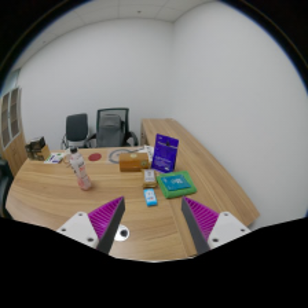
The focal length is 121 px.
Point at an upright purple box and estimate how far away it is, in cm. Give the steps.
Pixel: (166, 151)
Edges: (154, 152), (175, 155)
Apparent size = √((175 - 154)² + (155 - 152)²) = 21 px
Real size ≈ 10.7 cm
Depth = focal length · real size / apparent size = 121 · 10.7 / 21 = 61.7 cm
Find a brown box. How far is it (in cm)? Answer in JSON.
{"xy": [132, 161], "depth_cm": 59.5}
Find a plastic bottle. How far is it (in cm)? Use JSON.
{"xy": [80, 171], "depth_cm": 41.9}
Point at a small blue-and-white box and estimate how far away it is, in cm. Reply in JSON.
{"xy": [151, 197], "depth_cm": 46.6}
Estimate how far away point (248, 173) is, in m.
0.541
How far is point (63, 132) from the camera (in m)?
1.645
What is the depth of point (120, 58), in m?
1.299
